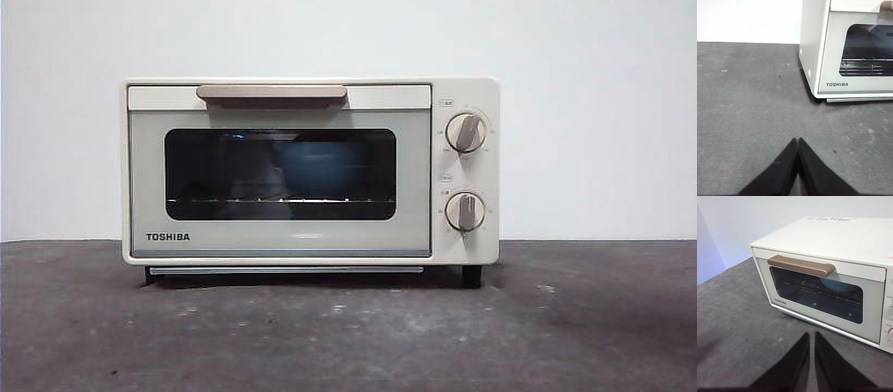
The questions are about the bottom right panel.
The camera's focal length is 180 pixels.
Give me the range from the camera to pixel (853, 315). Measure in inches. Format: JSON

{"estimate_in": 13.2}

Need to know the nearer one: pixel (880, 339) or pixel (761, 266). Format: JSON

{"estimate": "pixel (880, 339)"}

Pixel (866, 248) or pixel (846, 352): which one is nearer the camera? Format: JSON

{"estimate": "pixel (866, 248)"}

